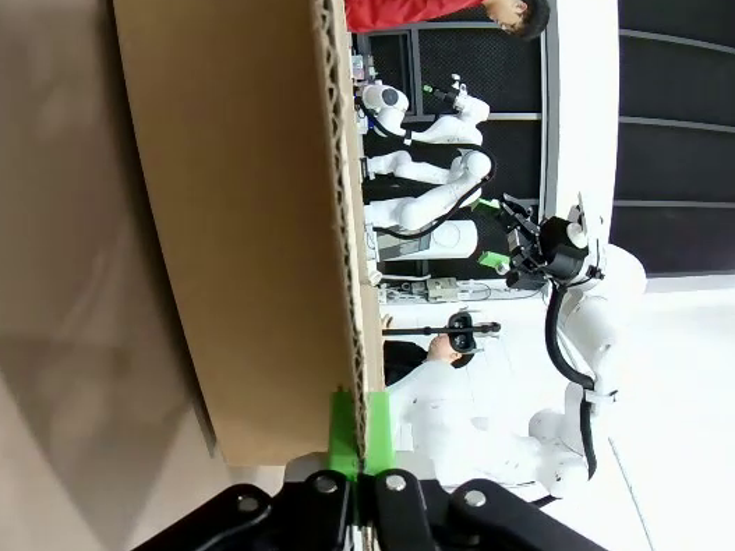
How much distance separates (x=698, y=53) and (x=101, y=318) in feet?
17.06

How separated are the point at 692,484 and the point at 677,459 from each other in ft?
0.80

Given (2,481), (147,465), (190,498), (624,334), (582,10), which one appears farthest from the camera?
(582,10)

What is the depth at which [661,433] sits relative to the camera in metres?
3.15

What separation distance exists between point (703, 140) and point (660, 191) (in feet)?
2.36

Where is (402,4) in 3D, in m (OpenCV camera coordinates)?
(0.129, -0.928, 1.564)

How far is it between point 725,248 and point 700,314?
3.378 ft

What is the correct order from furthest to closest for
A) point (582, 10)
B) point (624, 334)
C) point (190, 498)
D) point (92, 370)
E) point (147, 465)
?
point (582, 10)
point (624, 334)
point (190, 498)
point (147, 465)
point (92, 370)

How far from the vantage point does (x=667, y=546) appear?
2.38m

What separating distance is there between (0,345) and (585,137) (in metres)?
4.70

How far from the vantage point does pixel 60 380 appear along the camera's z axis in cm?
15.8

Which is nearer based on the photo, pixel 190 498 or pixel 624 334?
pixel 190 498

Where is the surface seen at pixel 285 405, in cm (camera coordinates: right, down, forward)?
(-4.2, 6.7, 25.3)

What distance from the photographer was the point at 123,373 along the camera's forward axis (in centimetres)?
20.2

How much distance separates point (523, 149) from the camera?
4344 millimetres

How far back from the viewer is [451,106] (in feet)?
7.42

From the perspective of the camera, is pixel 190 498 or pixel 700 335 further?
pixel 700 335

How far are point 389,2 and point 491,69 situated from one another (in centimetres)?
276.8

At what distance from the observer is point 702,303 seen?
4.47m

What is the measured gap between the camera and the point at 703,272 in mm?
4804

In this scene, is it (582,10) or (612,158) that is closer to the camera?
(582,10)

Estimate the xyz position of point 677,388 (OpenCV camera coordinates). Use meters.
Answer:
(2.528, 0.894, 3.505)

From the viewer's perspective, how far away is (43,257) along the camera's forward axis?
0.500 feet
